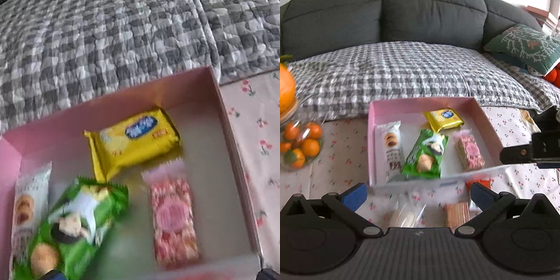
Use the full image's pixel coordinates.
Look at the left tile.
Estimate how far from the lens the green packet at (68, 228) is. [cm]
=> 26.5
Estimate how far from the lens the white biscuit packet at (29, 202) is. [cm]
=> 32.4
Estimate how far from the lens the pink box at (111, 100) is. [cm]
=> 34.5
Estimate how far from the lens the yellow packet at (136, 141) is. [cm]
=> 32.0
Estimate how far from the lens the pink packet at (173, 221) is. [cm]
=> 27.0
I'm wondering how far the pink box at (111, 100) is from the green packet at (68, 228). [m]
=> 0.147
